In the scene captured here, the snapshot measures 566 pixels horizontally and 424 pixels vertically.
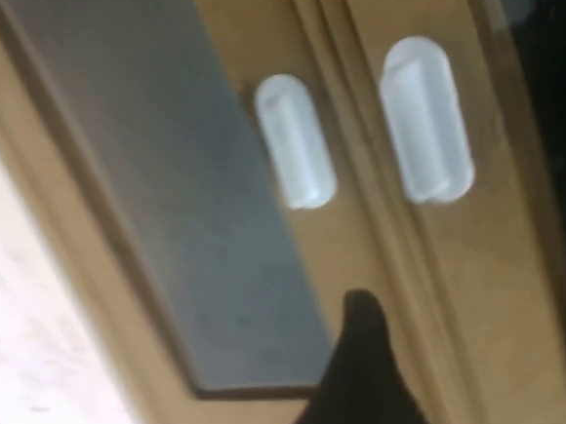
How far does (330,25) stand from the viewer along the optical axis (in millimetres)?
134

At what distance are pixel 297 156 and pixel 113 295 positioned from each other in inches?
3.92

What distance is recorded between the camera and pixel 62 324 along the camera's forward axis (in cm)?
22.2

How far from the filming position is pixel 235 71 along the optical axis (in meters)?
0.150

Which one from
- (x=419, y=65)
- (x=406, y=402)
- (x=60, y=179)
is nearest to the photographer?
(x=406, y=402)

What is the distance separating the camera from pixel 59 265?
0.215m

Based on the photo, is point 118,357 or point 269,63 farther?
point 118,357

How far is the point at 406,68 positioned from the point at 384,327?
61 mm

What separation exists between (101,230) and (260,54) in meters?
0.090

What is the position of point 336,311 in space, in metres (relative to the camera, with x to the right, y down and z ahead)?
(0.015, 0.028, 0.166)

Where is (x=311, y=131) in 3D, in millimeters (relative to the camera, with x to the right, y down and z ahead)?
(7, -20, 146)

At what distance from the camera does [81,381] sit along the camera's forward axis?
0.226 meters

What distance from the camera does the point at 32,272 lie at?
0.215 meters

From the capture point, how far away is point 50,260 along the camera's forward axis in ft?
0.706

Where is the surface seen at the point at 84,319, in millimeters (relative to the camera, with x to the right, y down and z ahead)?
(-74, 40, 221)

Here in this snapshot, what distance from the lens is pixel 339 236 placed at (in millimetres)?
157

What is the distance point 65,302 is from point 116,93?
0.090 metres

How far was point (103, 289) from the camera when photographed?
210mm

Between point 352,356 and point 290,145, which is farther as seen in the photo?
point 290,145

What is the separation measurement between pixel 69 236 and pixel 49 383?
57mm

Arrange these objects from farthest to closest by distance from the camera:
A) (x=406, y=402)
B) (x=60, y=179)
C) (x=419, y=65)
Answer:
(x=60, y=179) → (x=419, y=65) → (x=406, y=402)

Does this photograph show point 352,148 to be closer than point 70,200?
Yes
